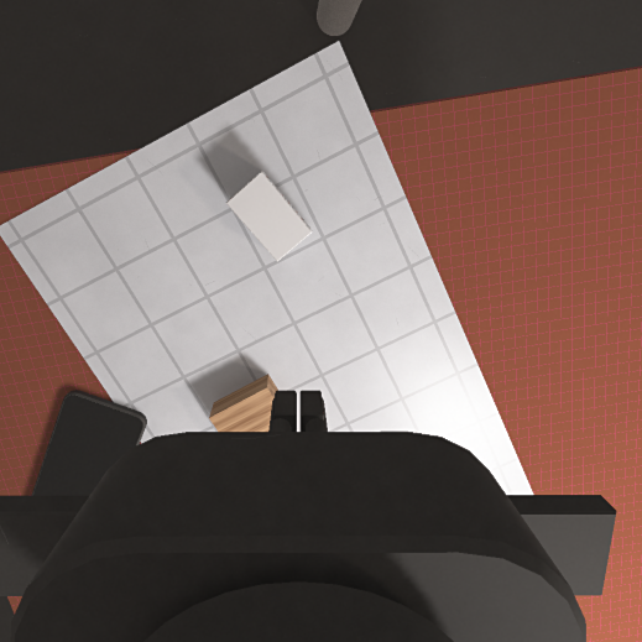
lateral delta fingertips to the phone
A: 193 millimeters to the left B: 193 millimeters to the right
A
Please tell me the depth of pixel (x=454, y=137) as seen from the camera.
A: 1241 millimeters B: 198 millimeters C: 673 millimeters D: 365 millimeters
D
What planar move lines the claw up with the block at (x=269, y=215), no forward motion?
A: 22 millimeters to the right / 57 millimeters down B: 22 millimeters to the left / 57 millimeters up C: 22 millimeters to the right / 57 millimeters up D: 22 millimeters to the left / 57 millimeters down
B
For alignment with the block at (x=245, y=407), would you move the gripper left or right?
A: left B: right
A
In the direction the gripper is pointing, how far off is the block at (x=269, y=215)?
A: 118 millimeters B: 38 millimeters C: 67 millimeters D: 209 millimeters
D
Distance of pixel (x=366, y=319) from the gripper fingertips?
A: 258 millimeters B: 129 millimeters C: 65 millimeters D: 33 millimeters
A
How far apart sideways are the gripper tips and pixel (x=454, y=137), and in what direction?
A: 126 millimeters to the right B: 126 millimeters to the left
A
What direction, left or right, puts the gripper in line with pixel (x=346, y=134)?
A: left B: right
B
